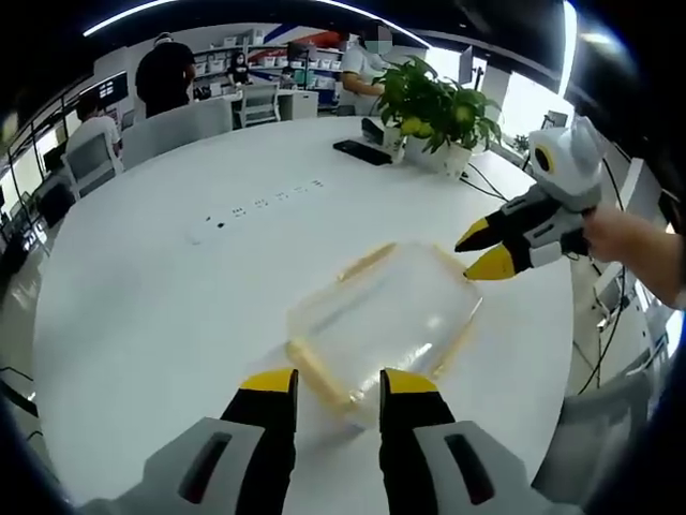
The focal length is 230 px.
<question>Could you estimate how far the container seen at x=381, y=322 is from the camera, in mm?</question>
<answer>about 239 mm</answer>
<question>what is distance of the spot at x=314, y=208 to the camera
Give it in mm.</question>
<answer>about 366 mm</answer>
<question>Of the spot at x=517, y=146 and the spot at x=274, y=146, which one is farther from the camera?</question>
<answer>the spot at x=517, y=146</answer>
